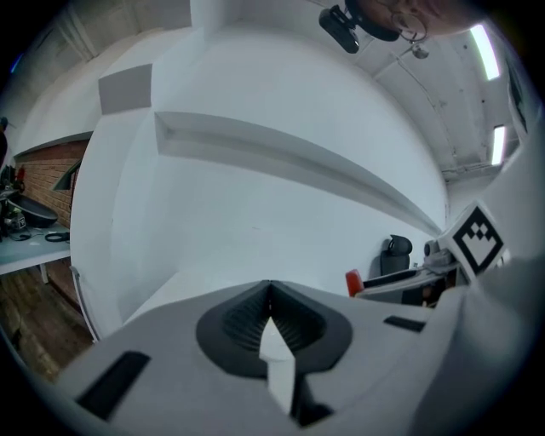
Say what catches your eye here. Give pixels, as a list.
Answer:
- red meat (353, 281)

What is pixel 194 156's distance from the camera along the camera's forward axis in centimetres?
52.1

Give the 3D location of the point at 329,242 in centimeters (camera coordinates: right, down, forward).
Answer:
(33.4, 14.2, 71.5)

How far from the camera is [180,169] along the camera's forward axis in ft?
1.66

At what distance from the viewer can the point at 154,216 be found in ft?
1.56

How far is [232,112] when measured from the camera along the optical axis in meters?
0.42

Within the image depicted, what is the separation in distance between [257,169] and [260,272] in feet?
1.67

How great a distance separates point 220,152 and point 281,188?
1.139 ft

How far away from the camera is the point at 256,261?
60.6 centimetres

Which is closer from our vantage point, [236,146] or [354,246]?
[236,146]

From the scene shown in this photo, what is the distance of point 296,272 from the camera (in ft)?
2.17

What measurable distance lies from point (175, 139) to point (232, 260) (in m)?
0.67

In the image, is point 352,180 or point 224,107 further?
point 352,180

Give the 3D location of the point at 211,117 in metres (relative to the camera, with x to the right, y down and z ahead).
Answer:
(-0.248, -0.413, 0.414)

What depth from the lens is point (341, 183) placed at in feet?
2.42

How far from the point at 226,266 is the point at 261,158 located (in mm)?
555

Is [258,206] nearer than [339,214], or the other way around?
[258,206]

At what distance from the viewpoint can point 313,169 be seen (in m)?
0.68
